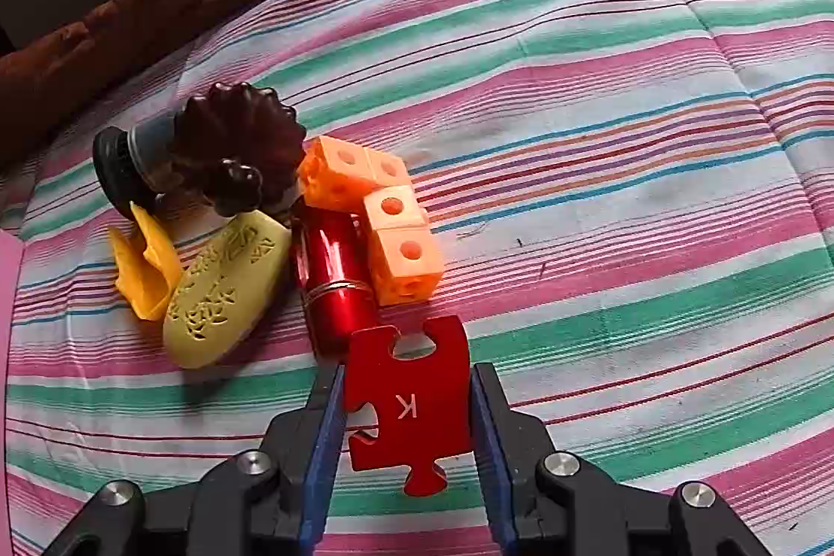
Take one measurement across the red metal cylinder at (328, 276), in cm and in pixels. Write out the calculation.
True span ≈ 2.5 cm
Endpoints: (299, 283), (367, 269)
Span in the image = sqrt((367 - 299)^2 + (283 - 269)^2) = 69 px
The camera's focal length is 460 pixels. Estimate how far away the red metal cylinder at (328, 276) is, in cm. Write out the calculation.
Distance from the camera = focal length * true span / span in the image = 460 * 2.5 / 69 = 16.7 cm
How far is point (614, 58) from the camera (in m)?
0.184
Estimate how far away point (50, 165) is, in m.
0.330
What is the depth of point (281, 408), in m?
0.164
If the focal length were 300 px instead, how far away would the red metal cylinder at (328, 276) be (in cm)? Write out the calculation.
Distance from the camera = focal length * true span / span in the image = 300 * 2.5 / 69 = 10.9 cm
